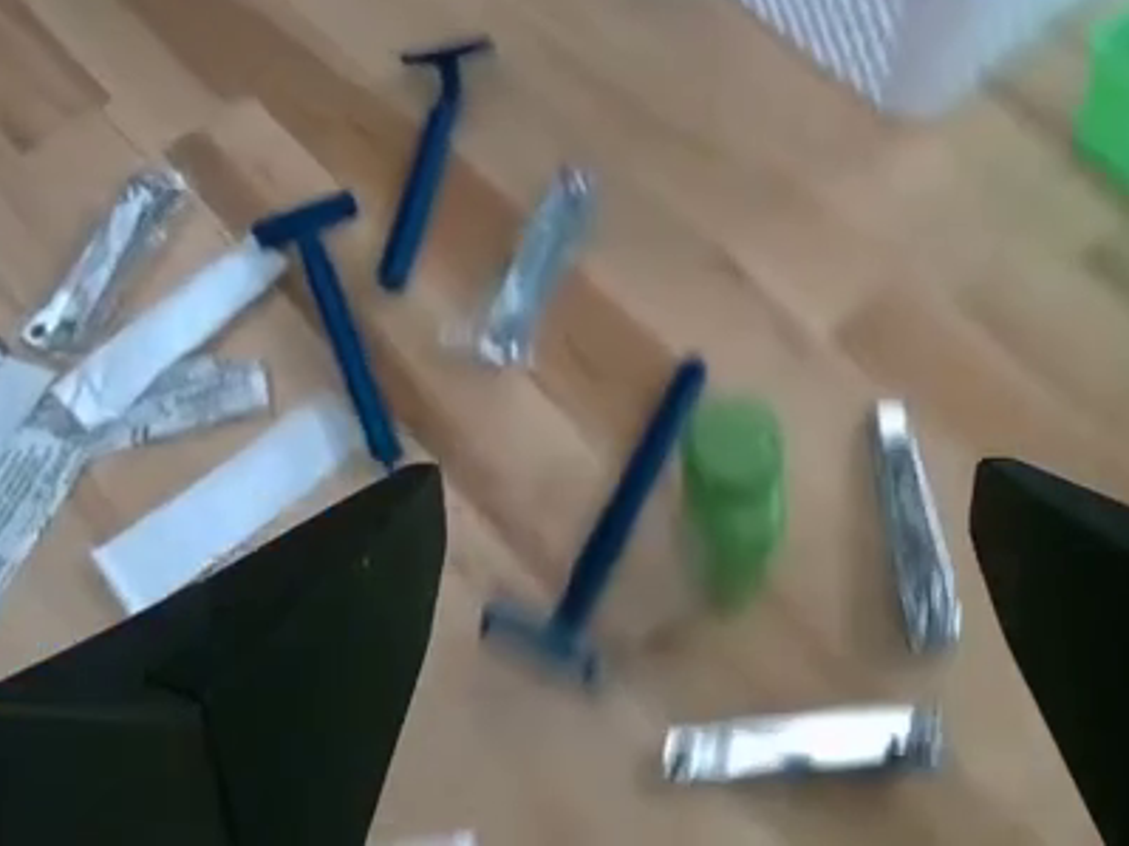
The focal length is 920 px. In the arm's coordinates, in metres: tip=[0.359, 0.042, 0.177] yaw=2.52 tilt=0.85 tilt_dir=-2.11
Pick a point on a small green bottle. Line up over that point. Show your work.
Small green bottle: at (737, 502)
Going straight down, the gripper lands at: (733, 695)
Error right in the image ≈ 0.002 m
Error up in the image ≈ 0.032 m
Image right, in the arm's axes = (cos(yaw), sin(yaw)) = (cos(2.52), sin(2.52)) = (-0.813, 0.582)
Image up, in the arm's axes = (-sin(yaw), cos(yaw)) = (-0.582, -0.813)
Move = error right × image right + error up × image up = 0.002 × (-0.813, 0.582) + 0.032 × (-0.582, -0.813) = (-0.020, -0.025) m
New position = tip + move = (0.359, 0.042) + (-0.020, -0.025) = (0.339, 0.017) m
Length of the move = √((-0.020)² + (-0.025)²) = 0.032 m
Lined up to begin with (within 0.02 m)? 0.032 ≥ 0.02, so no
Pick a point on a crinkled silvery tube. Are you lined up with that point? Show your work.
Crinkled silvery tube: at (63, 326)
Going straight down, the gripper lands at: (733, 695)
Error right in the image ≈ -0.241 m
Error up in the image ≈ 0.125 m
Image right, in the arm's axes = (cos(yaw), sin(yaw)) = (cos(2.52), sin(2.52)) = (-0.813, 0.582)
Image up, in the arm's axes = (-sin(yaw), cos(yaw)) = (-0.582, -0.813)
Move = error right × image right + error up × image up = -0.241 × (-0.813, 0.582) + 0.125 × (-0.582, -0.813) = (0.123, -0.242) m
New position = tip + move = (0.359, 0.042) + (0.123, -0.242) = (0.482, -0.200) m
Length of the move = √(0.123² + (-0.242)²) = 0.271 m
Lined up (within 0.02 m)? 0.271 ≥ 0.02, so no
